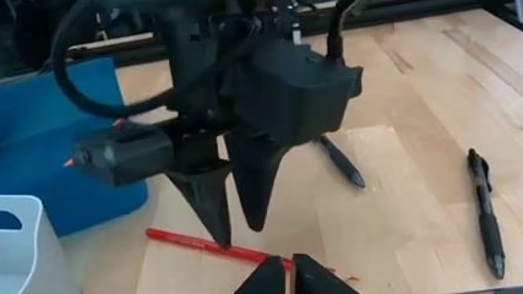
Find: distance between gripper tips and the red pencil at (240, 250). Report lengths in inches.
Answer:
~7.6 in
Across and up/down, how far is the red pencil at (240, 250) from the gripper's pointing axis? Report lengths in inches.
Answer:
Left 0.7 in, down 3.2 in
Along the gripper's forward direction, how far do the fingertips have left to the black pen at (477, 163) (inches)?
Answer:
~8.8 in
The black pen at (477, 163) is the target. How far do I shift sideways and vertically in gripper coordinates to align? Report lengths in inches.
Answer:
Right 7.0 in, down 1.0 in
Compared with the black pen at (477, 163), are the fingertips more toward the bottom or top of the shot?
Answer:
Bottom
